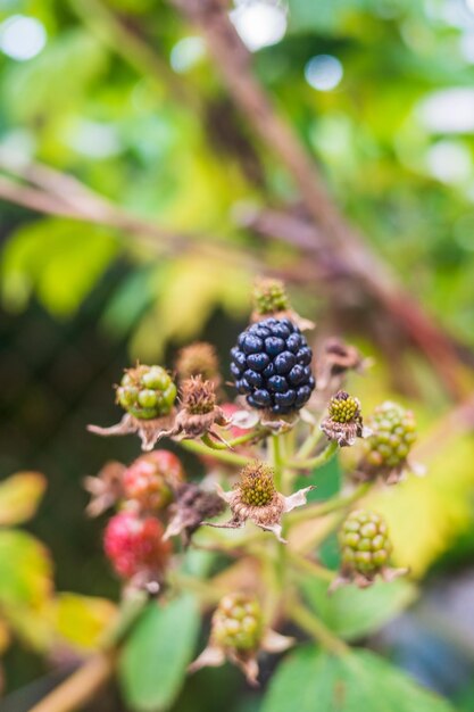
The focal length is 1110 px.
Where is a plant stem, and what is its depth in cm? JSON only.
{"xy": [329, 505], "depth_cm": 23.9}
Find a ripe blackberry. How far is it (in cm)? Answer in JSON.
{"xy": [273, 366], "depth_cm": 21.7}
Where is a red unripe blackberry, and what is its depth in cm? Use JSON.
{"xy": [135, 545], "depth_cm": 25.1}
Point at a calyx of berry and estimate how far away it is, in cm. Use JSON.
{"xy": [259, 501], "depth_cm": 20.9}
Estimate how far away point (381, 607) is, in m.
0.278
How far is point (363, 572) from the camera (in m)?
0.233
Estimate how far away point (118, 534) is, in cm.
25.8
